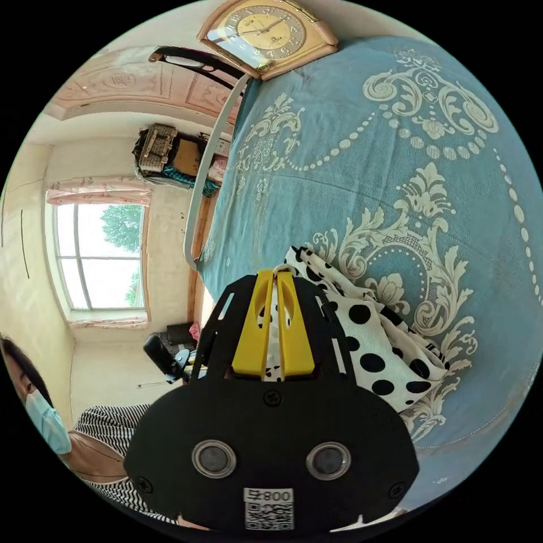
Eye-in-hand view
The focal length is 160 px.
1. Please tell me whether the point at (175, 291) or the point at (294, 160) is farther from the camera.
The point at (175, 291).
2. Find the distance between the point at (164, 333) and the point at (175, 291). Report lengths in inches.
47.4 inches.
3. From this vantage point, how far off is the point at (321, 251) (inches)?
10.1 inches.
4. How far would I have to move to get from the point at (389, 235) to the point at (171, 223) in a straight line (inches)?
125.2 inches.
